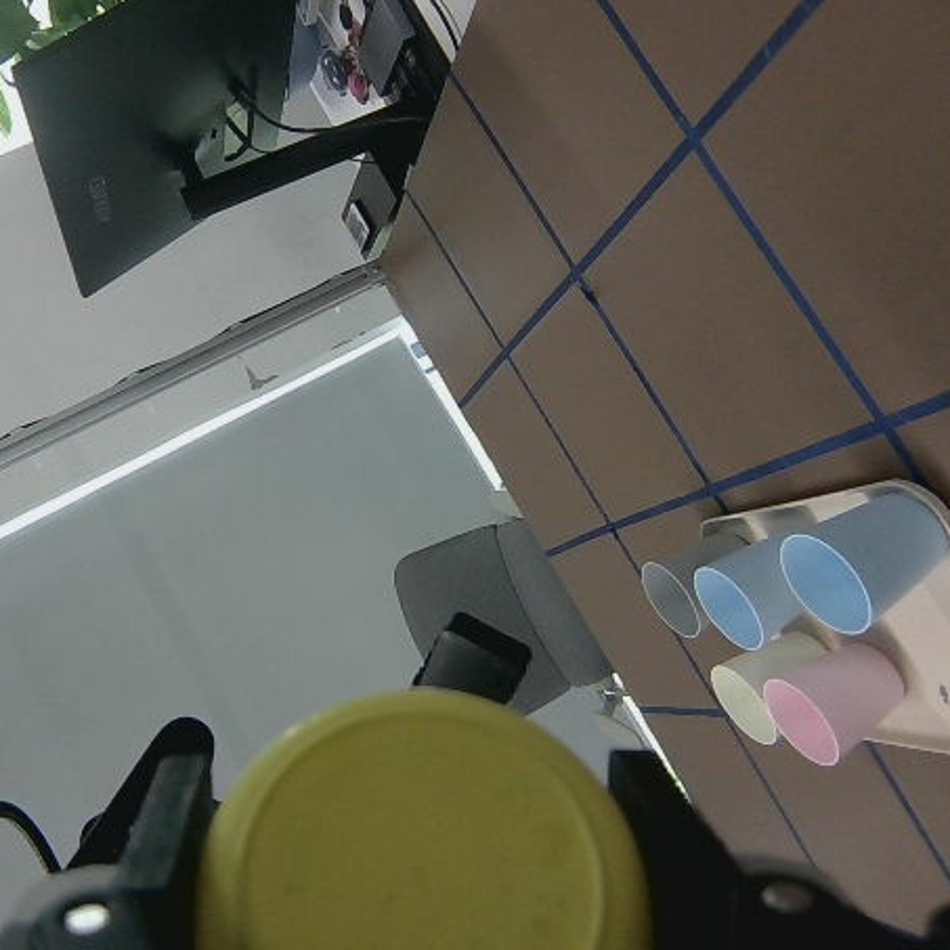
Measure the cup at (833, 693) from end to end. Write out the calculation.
True size: about 10.2 cm
Edge pixels: (784, 737), (879, 654)
Apparent size = sqrt((879 - 784)^2 + (737 - 654)^2) = 126 px
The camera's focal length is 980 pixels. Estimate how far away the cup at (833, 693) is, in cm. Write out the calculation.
Distance from the camera = focal length * true size / apparent size = 980 * 10.2 / 126 = 79.3 cm
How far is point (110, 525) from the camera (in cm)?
253.4
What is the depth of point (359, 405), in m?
2.712
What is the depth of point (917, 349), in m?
0.607
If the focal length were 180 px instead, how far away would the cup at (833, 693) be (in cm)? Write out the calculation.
Distance from the camera = focal length * true size / apparent size = 180 * 10.2 / 126 = 14.6 cm
